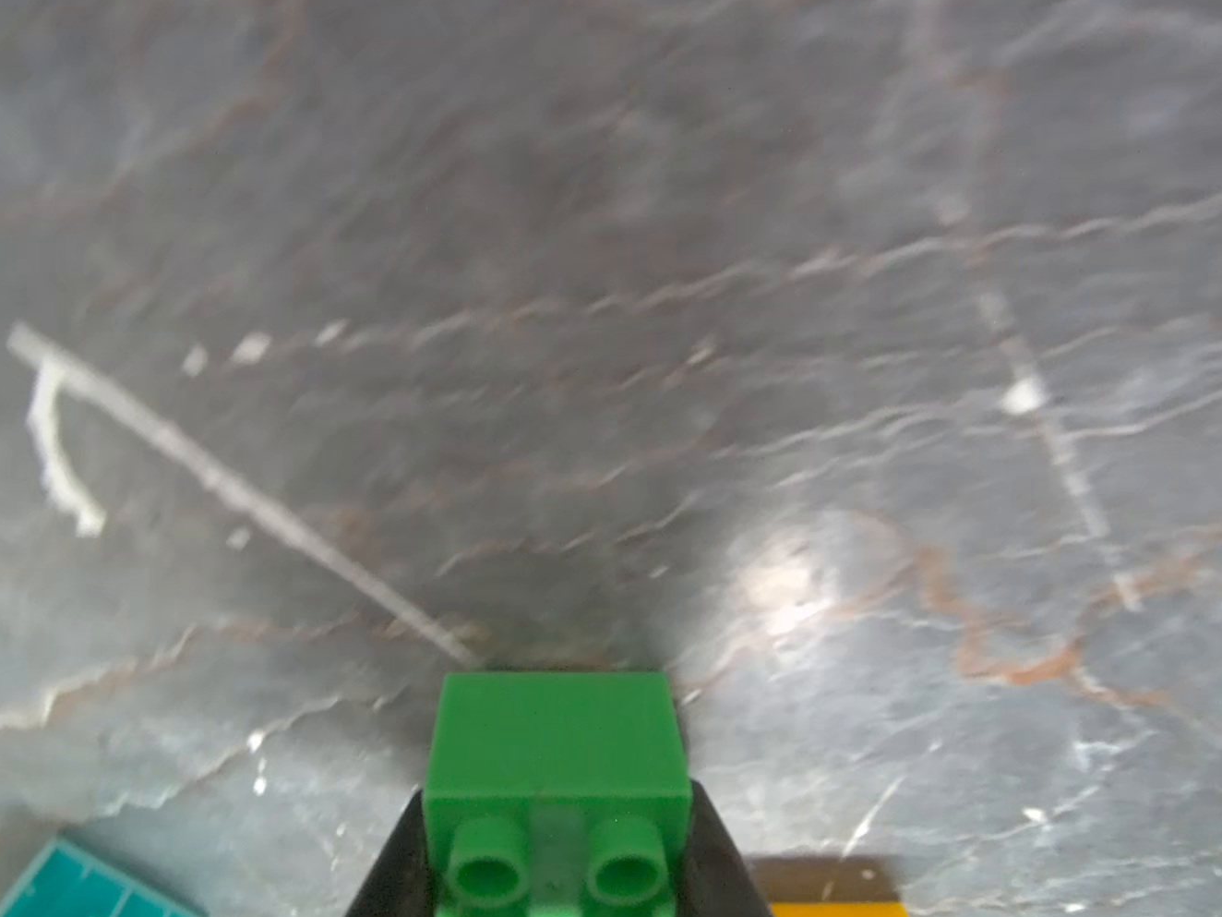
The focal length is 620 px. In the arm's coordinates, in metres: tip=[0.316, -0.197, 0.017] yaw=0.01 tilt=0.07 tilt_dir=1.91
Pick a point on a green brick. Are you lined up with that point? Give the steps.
Green brick: at (557, 772)
Where the gripper would land: (557, 828)
Offset right in the image ~ 0.000 m
Offset up in the image ~ 0.024 m
Image right, in the arm's axes = (cos(yaw), sin(yaw)) = (cos(0.01), sin(0.01)) = (1.000, 0.010)
Image up, in the arm's axes = (-sin(yaw), cos(yaw)) = (-0.010, 1.000)
Move = offset right * image right + offset up * image up = 0.000 * (1.000, 0.010) + 0.024 * (-0.010, 1.000) = (0.000, 0.024) m
New position = tip + move = (0.316, -0.197) + (0.000, 0.024) = (0.316, -0.173) m
Distance to move = sqrt(0.000**2 + 0.024**2) = 0.024 m
Lined up (within 0.02 m)? 0.024 >= 0.02, so no
